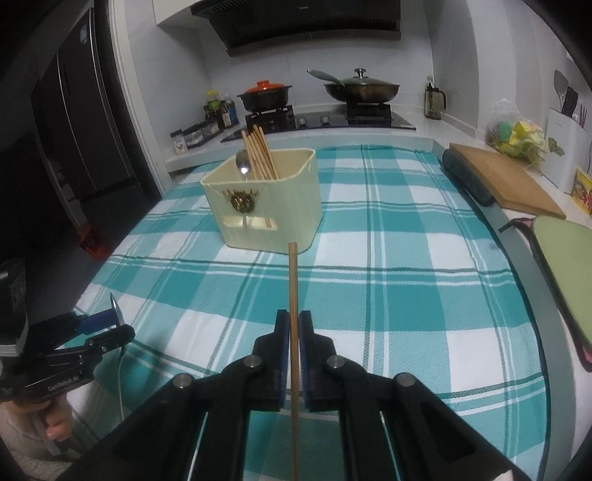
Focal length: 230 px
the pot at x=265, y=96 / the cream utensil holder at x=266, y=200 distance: 77.2 centimeters
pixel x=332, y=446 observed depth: 15.3 centimeters
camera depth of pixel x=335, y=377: 7.3 centimeters
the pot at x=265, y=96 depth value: 77.9 centimeters
